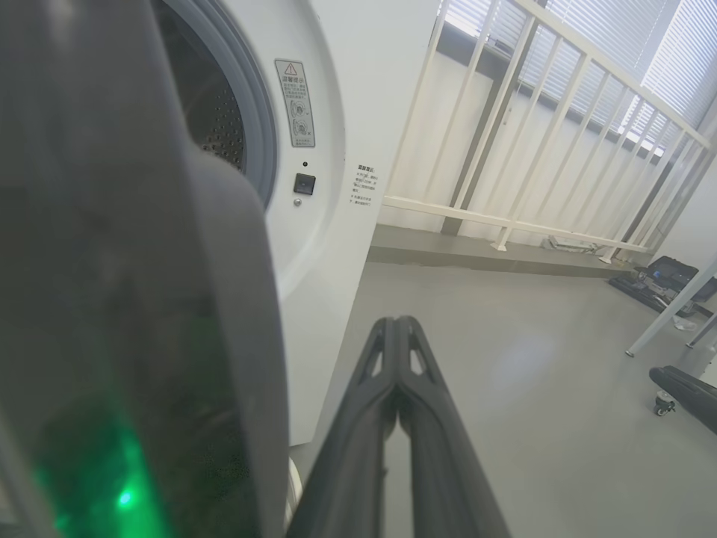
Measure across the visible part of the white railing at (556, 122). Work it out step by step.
Physical span: about 76.3 cm
Endpoints: (515, 229), (589, 41)
Span in the image = sqrt((589 - 515)^2 + (229 - 41)^2) = 202 px
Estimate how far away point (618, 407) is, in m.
0.993
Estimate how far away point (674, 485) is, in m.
0.785
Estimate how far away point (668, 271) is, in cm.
202.0
